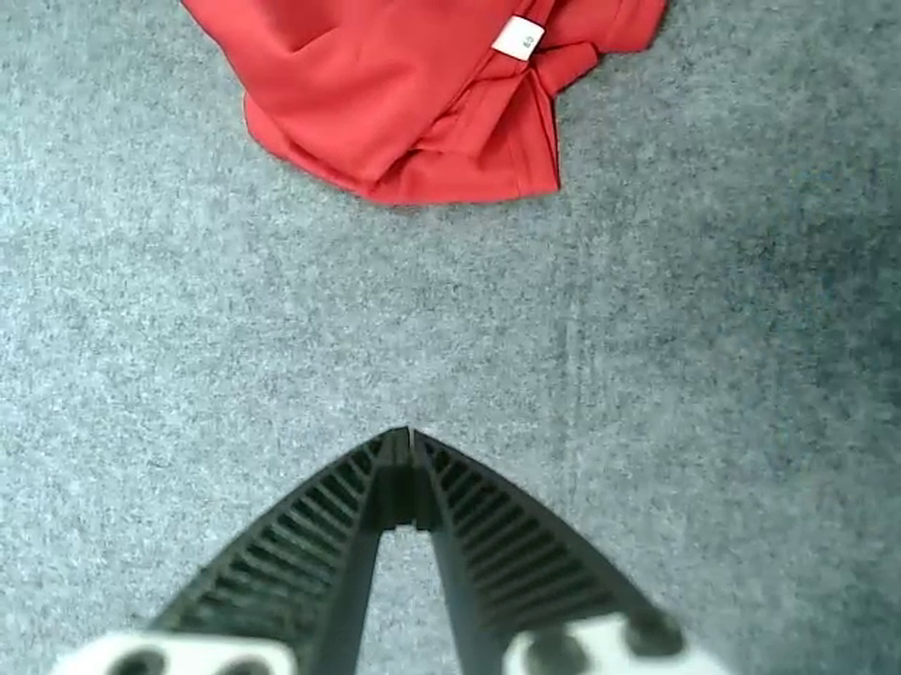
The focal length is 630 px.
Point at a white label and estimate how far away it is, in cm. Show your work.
Location: (517, 41)
Endpoints: (503, 30), (536, 46)
Size in the image = √((536 − 503)² + (46 − 30)²) = 37 px
True size ≈ 1.4 cm
Distance from the camera = focal length × true size ÷ size in the image = 630 × 1.4 ÷ 37 = 23.8 cm
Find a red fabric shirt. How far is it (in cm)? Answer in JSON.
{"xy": [386, 97], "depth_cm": 26.2}
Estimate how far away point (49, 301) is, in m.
0.368
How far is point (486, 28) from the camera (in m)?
0.249
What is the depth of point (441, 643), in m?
0.284
